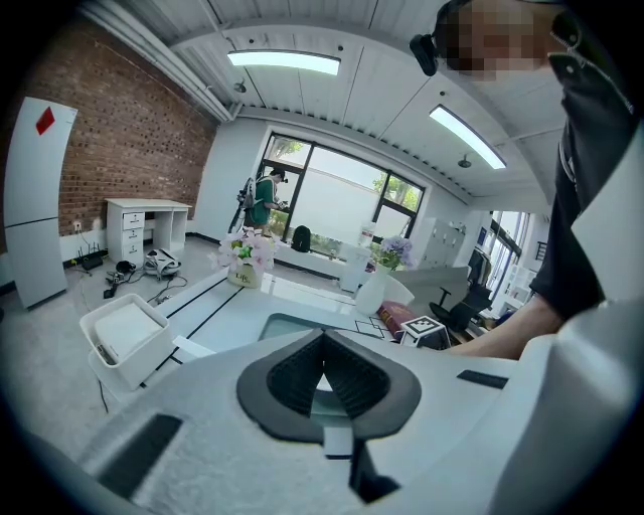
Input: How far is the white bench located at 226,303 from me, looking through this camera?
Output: Around 38 cm.
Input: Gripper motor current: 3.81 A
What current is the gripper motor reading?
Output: The gripper motor current is 3.81 A.
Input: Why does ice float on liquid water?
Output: Ice floats because it is less dense than liquid water.
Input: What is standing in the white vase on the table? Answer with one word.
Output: Flowers
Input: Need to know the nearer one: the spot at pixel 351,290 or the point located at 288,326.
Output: The point located at 288,326.
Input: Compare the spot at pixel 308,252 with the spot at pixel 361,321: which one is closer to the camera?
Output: The spot at pixel 361,321.
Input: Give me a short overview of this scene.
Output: This is a bright indoor room with a brick wall on the left, a large window at the back and long lights on the ceiling. A white table with several items on it stands in front of the gripper. One person is close by on the right, and another stands near the window.
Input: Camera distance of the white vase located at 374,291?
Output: Around 56 cm.
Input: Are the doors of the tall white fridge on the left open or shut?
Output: The fridge doors are shut.
